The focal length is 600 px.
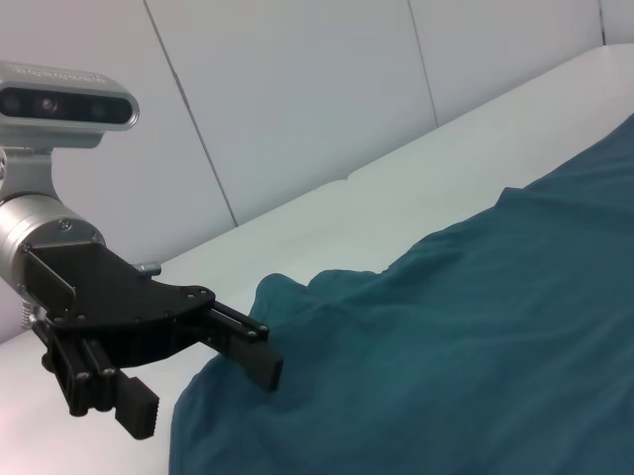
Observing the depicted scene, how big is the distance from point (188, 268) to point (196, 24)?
331mm

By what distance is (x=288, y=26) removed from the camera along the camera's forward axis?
873mm

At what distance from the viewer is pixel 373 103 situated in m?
0.969

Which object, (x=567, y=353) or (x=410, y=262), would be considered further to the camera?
(x=410, y=262)

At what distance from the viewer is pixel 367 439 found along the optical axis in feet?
1.284

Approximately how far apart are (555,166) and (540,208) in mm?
124

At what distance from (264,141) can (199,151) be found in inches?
3.96

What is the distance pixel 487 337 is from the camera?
1.457ft

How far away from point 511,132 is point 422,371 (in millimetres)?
539

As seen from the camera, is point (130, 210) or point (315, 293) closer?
point (315, 293)

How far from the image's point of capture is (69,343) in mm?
309

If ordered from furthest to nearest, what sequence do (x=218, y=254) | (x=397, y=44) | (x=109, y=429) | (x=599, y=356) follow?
(x=397, y=44)
(x=218, y=254)
(x=109, y=429)
(x=599, y=356)

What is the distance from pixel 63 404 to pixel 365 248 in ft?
1.132

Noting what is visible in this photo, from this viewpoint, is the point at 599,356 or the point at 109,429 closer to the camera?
the point at 599,356

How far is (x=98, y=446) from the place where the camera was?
503mm

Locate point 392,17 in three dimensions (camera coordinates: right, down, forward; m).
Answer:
(0.109, -0.348, 0.941)

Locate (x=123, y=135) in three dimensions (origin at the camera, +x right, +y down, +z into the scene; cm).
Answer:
(-26.8, -14.2, 81.2)

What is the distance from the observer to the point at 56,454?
516 millimetres

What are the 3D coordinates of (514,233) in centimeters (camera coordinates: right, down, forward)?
(18.5, -0.7, 58.2)

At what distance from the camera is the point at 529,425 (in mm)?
358

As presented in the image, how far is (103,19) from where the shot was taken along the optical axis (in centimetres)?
76.5

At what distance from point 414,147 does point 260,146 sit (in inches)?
9.65

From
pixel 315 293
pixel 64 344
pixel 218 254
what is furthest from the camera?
pixel 218 254
